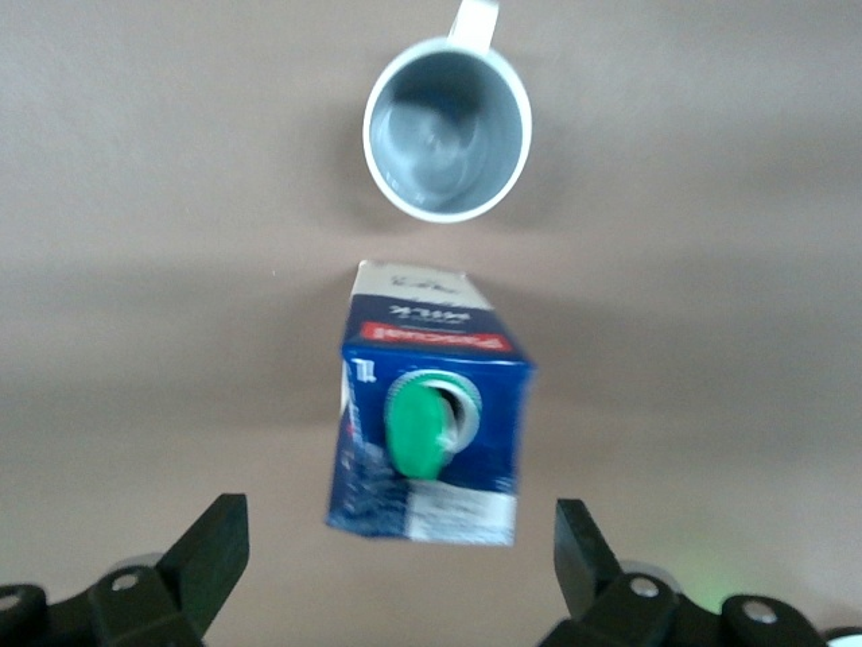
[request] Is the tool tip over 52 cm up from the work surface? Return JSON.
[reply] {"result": false}
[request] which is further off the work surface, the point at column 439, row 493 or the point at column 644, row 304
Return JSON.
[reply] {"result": "point at column 439, row 493"}
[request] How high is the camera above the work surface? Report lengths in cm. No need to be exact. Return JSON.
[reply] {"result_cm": 36}
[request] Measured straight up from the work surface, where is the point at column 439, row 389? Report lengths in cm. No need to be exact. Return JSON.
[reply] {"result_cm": 19}
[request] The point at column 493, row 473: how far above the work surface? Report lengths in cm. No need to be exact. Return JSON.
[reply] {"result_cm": 20}
